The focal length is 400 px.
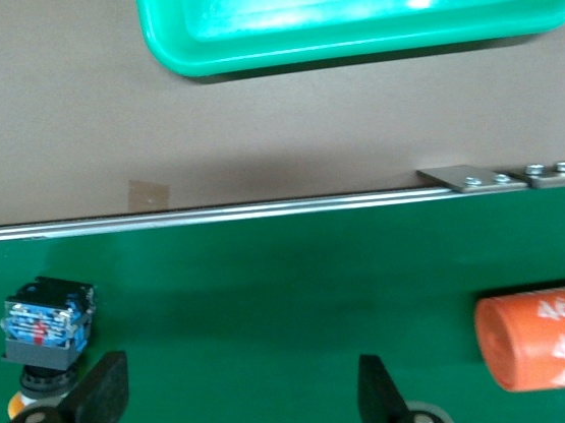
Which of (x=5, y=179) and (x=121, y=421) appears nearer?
(x=121, y=421)

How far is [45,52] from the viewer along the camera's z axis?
0.837 feet

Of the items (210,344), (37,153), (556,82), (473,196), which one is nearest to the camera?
(473,196)

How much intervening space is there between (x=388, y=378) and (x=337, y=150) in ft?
0.553

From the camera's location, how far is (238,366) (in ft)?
0.750

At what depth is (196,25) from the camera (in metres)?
0.248

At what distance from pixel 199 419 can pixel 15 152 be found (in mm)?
222

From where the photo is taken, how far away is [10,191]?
0.920ft

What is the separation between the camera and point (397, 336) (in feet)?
0.726

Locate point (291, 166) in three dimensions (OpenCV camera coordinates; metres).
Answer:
(0.006, -0.031, 0.270)

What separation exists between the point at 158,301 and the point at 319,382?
0.345ft

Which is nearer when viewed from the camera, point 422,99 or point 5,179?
point 422,99

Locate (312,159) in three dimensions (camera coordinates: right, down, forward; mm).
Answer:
(20, -35, 269)

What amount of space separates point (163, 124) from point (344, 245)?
5.83 inches

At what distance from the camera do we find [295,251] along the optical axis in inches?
8.26

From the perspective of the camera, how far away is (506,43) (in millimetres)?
247

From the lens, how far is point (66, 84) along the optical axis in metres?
0.260

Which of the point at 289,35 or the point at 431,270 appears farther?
the point at 289,35

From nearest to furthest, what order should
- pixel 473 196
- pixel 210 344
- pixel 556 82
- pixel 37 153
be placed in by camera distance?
pixel 473 196 < pixel 210 344 < pixel 556 82 < pixel 37 153

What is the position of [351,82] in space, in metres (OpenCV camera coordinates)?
(0.044, -0.082, 0.255)

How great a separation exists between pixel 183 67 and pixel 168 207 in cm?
9.8

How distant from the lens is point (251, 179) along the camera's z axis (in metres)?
0.273

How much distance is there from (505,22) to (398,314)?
172 mm
